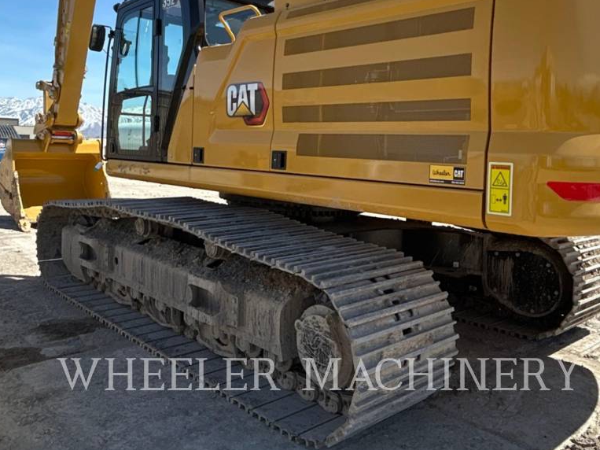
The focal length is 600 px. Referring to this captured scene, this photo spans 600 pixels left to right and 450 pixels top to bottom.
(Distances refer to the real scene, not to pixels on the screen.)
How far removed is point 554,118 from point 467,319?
295cm

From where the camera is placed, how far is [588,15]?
7.98 ft

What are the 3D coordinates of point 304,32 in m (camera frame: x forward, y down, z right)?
(3.59, -1.20, 0.03)

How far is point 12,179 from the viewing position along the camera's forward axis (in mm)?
8573

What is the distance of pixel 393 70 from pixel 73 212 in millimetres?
4328

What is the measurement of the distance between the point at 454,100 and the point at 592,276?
2537 millimetres

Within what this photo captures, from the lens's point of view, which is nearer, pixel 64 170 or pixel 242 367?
pixel 242 367

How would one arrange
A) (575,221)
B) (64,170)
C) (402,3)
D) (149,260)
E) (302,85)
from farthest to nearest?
1. (64,170)
2. (149,260)
3. (302,85)
4. (402,3)
5. (575,221)

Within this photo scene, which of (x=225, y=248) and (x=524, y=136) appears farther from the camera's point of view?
(x=225, y=248)

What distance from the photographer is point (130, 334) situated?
15.4 feet

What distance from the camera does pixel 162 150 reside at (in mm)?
4927

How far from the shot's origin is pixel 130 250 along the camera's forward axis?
5.06 metres

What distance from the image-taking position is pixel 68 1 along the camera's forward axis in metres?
8.51

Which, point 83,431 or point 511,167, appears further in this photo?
point 83,431

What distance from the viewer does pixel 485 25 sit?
268 cm

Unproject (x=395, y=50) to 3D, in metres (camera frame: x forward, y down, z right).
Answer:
(3.09, -0.94, 0.52)

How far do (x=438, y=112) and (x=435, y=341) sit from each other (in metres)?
1.26

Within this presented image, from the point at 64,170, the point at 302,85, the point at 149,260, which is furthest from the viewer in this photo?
the point at 64,170

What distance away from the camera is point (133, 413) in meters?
3.62

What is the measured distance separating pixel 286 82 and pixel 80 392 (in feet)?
7.51

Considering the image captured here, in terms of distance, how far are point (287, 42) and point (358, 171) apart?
3.48ft

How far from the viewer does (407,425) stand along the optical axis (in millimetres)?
3487

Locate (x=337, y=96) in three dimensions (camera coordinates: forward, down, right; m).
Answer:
(3.40, -0.75, 0.22)
